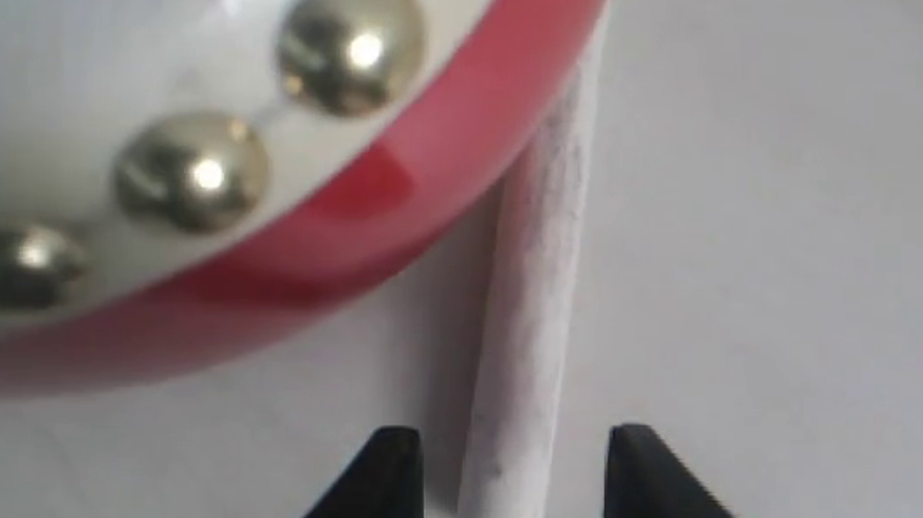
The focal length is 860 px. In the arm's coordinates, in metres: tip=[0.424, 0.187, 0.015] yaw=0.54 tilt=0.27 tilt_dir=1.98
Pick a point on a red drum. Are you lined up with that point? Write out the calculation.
Red drum: at (261, 161)
Going straight down, the gripper lands at: (504, 423)
Error right in the picture ≈ -0.022 m
Error up in the picture ≈ 0.045 m
Picture right, in the arm's axes = (cos(yaw), sin(yaw)) = (cos(0.54), sin(0.54)) = (0.858, 0.514)
Picture up, in the arm's axes = (-sin(yaw), cos(yaw)) = (-0.514, 0.858)
Move = error right × picture right + error up × picture up = -0.022 × (0.858, 0.514) + 0.045 × (-0.514, 0.858) = (-0.042, 0.027) m
Goal = tip + move = (0.424, 0.187) + (-0.042, 0.027) = (0.382, 0.214) m
Length of the move = √((-0.042)² + 0.027²) = 0.050 m
Lined up (within 0.02 m)? 0.050 ≥ 0.02, so no
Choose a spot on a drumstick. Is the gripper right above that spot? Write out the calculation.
Drumstick: at (507, 461)
Going straight down, the gripper lands at: (504, 423)
Error right in the picture ≈ 0.001 m
Error up in the picture ≈ -0.006 m
Picture right, in the arm's axes = (cos(yaw), sin(yaw)) = (cos(0.54), sin(0.54)) = (0.858, 0.514)
Picture up, in the arm's axes = (-sin(yaw), cos(yaw)) = (-0.514, 0.858)
Move = error right × picture right + error up × picture up = 0.001 × (0.858, 0.514) + (-0.006) × (-0.514, 0.858) = (0.004, -0.005) m
Goal = tip + move = (0.424, 0.187) + (0.004, -0.005) = (0.428, 0.182) m
Length of the move = √(0.004² + (-0.005)²) = 0.006 m
Lined up (within 0.02 m)? 0.006 < 0.02, so yes
